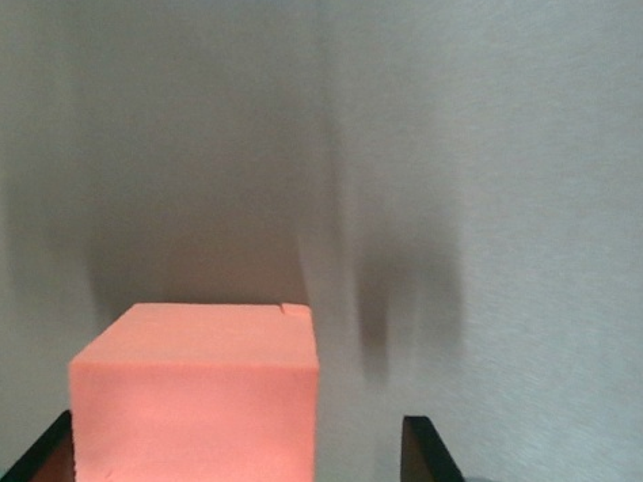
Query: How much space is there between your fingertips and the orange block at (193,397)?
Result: I estimate 5.1 centimeters.
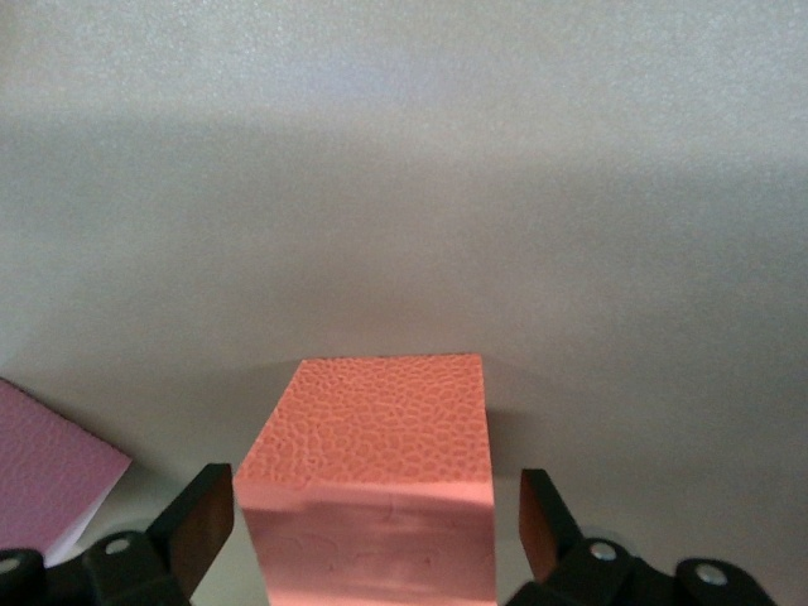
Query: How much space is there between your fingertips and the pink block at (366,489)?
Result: I estimate 6.1 centimeters.
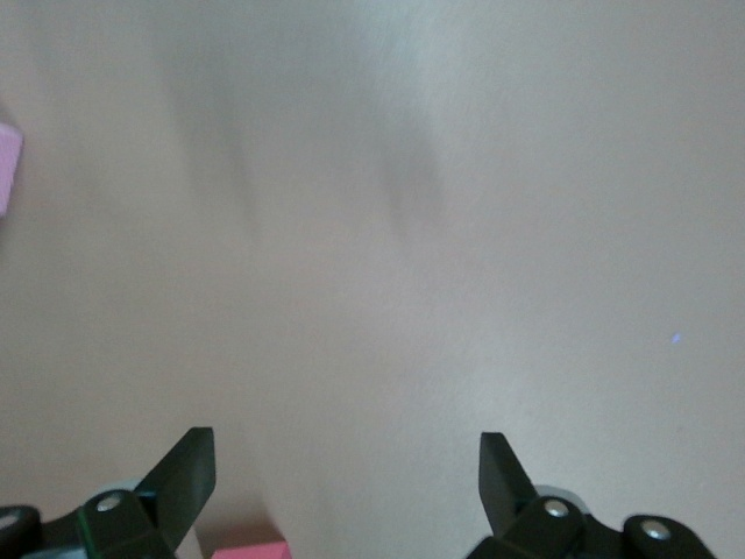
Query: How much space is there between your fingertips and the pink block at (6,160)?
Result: I estimate 32.2 centimeters.
